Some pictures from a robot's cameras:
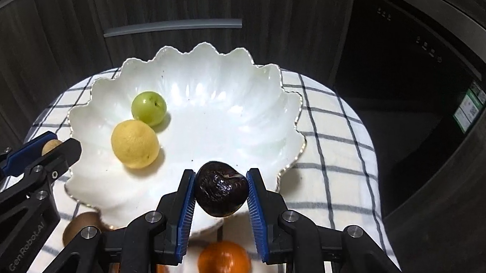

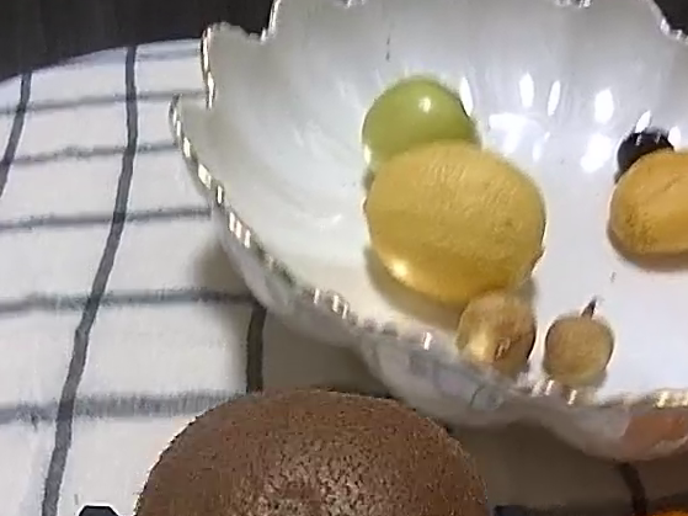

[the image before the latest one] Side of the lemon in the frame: left.
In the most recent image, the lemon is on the right.
